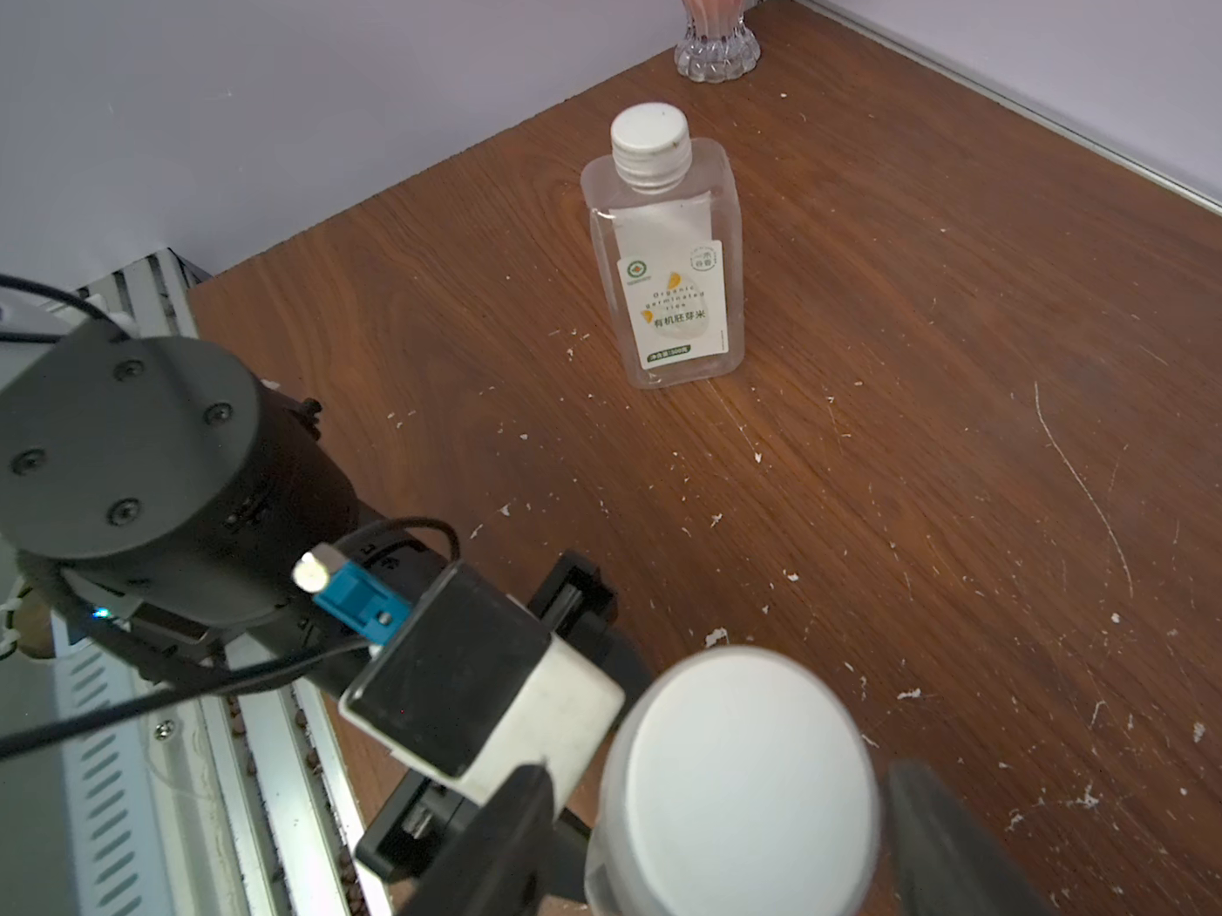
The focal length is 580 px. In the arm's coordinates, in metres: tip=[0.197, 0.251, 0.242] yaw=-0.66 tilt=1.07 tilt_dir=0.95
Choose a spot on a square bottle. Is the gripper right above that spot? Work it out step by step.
Square bottle: at (664, 280)
Going straight down, the gripper lands at: (722, 864)
Gap right in the image ≈ -0.028 m
Gap up in the image ≈ 0.261 m
Image right, in the arm's axes = (cos(yaw), sin(yaw)) = (cos(-0.66), sin(-0.66)) = (0.790, -0.613)
Image up, in the arm's axes = (-sin(yaw), cos(yaw)) = (0.613, 0.790)
Move = gap right × image right + gap up × image up = -0.028 × (0.790, -0.613) + 0.261 × (0.613, 0.790) = (0.138, 0.223) m
Goal = tip + move = (0.197, 0.251) + (0.138, 0.223) = (0.335, 0.474) m
Distance to move = √(0.138² + 0.223²) = 0.262 m
Lined up (within 0.02 m)? 0.262 ≥ 0.02, so no
